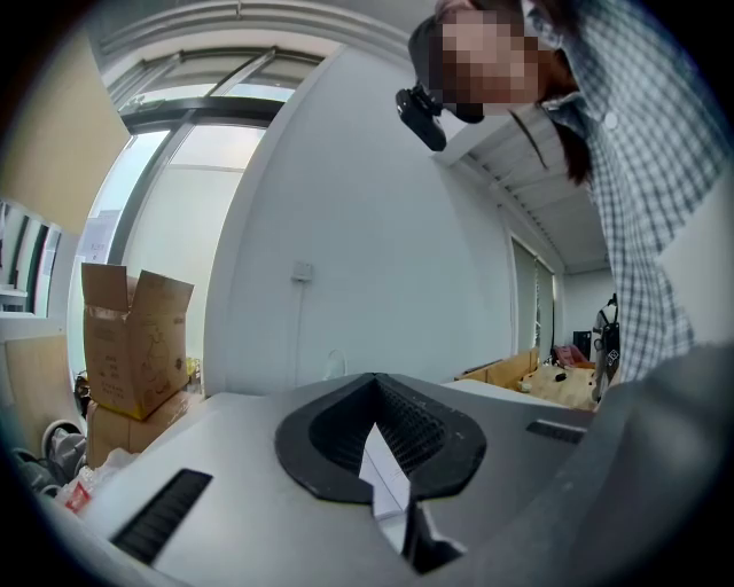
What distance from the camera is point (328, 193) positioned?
786mm

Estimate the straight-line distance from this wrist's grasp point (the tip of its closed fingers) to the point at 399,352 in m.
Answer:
0.808

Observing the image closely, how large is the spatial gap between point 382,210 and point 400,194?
8.10 inches

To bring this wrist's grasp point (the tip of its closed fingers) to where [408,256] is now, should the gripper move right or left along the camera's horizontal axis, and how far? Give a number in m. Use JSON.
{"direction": "right", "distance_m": 0.210}

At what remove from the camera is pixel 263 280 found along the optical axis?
25.10 inches

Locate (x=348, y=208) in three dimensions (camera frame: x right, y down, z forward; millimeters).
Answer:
(-110, -426, 821)

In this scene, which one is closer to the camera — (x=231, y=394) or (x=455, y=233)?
(x=231, y=394)

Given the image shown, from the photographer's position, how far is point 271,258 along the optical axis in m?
0.658

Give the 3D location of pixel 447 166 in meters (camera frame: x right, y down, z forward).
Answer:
(0.684, -1.105, 1.253)

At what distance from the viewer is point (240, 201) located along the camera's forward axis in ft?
1.976

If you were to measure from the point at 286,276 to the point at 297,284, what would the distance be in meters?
0.058

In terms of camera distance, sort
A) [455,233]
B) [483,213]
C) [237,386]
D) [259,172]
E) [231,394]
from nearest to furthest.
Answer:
[231,394] < [237,386] < [259,172] < [455,233] < [483,213]

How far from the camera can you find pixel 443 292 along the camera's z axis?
103.5 centimetres

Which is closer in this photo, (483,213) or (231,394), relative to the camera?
(231,394)

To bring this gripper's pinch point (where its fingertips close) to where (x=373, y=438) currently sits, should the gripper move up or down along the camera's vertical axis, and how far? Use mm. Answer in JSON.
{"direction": "down", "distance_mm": 341}

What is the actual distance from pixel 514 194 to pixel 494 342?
74.21 inches

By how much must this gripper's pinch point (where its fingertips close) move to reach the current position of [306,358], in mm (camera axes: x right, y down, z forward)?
(-272, 224, 566)

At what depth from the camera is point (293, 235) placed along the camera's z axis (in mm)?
702

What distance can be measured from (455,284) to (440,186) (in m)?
0.773

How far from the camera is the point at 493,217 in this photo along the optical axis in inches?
59.20

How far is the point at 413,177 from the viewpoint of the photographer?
1.047m

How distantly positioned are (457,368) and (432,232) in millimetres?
923

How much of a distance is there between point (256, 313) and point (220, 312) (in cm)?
14.2

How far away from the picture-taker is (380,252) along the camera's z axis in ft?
2.861

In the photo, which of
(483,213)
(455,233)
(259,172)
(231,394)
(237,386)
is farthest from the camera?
(483,213)

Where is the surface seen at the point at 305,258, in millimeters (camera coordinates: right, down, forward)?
(-279, -146, 717)

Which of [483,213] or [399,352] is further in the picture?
[483,213]
